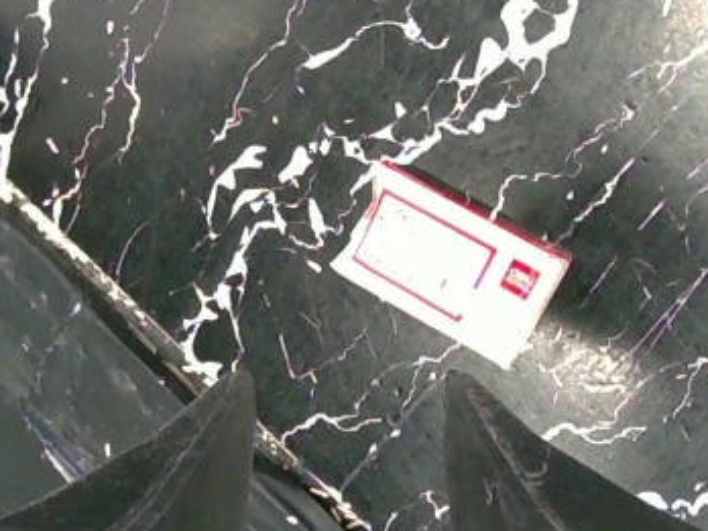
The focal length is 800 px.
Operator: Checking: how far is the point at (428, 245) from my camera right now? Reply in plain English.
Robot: The point at (428, 245) lies at roughly 25.5 centimeters from the camera.
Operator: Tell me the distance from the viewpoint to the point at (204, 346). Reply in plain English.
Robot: From the viewpoint of this photo, the point at (204, 346) is 30.7 centimeters away.
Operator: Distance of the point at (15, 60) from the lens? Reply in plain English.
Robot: The camera is separated from the point at (15, 60) by 32.4 centimeters.
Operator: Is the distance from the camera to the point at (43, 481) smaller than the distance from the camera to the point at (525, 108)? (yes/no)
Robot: No.
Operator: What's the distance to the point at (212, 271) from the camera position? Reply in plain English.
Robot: The point at (212, 271) is at a depth of 30.1 centimeters.
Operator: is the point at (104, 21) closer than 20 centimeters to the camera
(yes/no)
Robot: No.
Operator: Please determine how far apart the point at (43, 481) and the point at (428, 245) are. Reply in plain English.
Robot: Taking depth into account, the point at (43, 481) and the point at (428, 245) are 21.3 centimeters apart.
